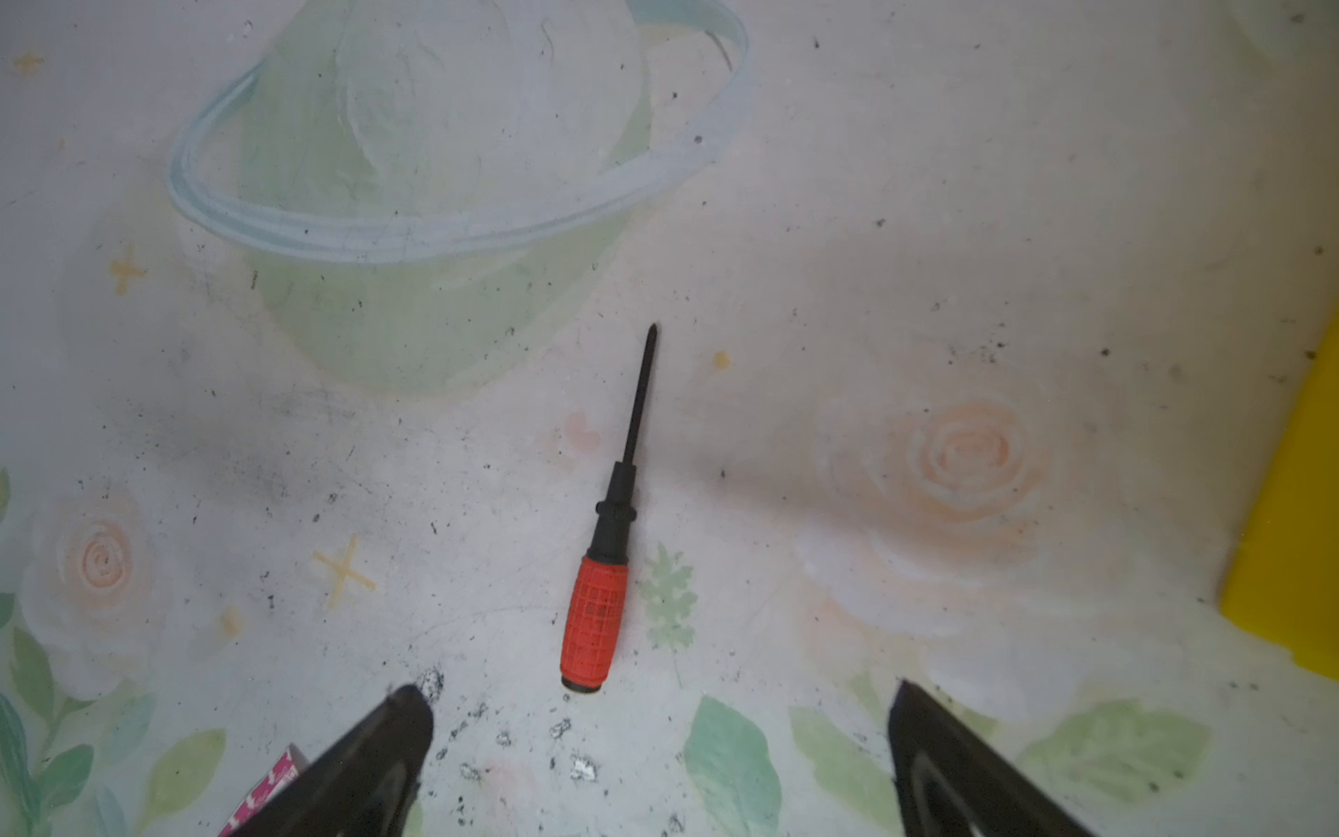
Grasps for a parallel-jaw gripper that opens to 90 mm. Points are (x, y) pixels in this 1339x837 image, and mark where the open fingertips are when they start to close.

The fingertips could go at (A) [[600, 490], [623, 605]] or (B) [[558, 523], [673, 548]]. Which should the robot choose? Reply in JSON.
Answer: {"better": "B", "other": "too_narrow"}

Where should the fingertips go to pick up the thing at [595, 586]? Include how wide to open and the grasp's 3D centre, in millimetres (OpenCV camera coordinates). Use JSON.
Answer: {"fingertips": [[562, 535], [665, 559]], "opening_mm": 40, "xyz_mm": [-17, 38, 172]}

